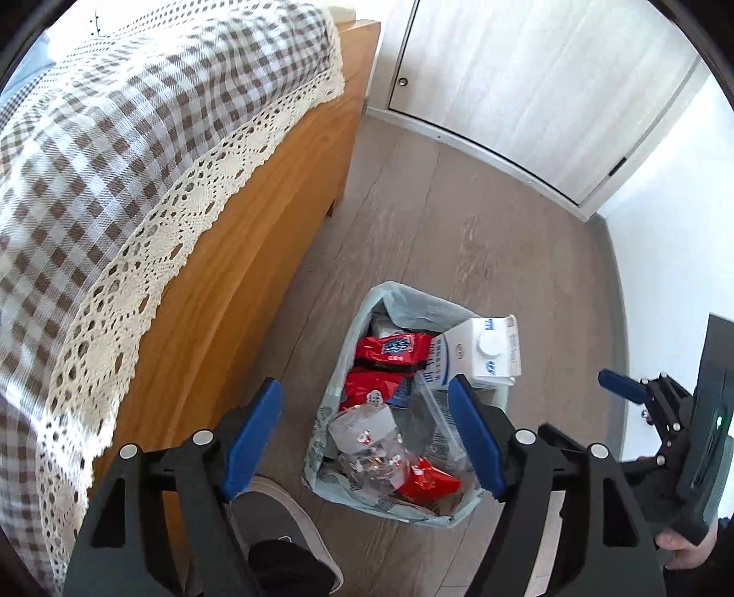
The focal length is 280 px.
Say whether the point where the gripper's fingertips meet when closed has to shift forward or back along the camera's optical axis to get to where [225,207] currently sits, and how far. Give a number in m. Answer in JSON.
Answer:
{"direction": "forward", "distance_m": 0.030}

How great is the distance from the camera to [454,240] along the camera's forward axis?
636 mm

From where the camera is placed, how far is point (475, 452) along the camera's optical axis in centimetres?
8.0

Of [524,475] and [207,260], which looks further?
[207,260]

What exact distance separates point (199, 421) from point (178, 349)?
11.8 centimetres

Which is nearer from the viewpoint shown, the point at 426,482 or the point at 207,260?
the point at 207,260

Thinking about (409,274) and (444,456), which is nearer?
(444,456)

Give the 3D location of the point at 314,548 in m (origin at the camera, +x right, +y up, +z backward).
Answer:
(-0.076, -0.376, -0.321)

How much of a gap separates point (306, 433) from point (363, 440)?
22.2cm

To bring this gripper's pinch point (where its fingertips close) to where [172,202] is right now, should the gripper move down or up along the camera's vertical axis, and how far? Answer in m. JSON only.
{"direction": "up", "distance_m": 0.086}

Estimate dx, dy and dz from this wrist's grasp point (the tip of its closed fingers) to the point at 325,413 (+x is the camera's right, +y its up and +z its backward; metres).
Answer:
(-0.038, -0.069, -0.135)

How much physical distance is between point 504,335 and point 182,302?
0.301 m

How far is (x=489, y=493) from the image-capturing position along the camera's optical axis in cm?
42.7

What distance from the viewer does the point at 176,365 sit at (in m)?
0.165

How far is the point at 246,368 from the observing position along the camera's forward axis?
0.371m

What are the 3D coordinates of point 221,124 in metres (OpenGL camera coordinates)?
(-0.077, 0.101, -0.115)

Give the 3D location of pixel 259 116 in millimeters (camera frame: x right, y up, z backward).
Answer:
(-66, 122, -140)

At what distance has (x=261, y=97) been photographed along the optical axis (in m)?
0.131

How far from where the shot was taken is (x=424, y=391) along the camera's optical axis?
0.359m

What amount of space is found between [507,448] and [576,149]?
3.305ft

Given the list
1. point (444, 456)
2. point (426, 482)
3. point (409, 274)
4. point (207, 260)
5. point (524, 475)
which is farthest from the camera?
point (409, 274)

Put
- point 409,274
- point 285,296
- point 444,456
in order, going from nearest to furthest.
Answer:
point 444,456
point 285,296
point 409,274

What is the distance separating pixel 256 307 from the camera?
12.58 inches

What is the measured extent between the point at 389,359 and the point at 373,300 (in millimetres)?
80

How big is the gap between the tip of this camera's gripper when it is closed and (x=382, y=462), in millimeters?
165

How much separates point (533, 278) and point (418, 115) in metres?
0.624

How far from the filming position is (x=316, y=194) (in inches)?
15.04
